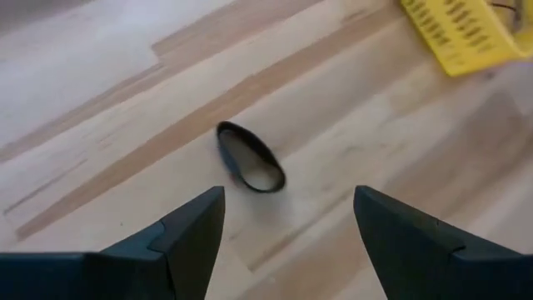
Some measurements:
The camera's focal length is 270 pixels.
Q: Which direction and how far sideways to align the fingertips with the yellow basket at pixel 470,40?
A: 13.7 centimetres to the right, roughly.
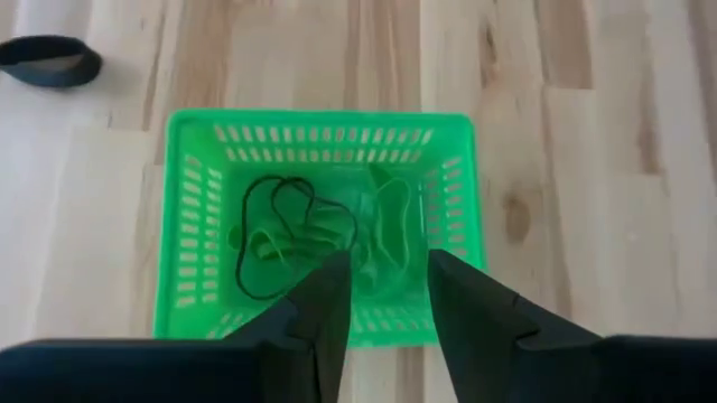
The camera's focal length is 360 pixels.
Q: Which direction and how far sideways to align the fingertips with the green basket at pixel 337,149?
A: 2.4 centimetres to the left, roughly.
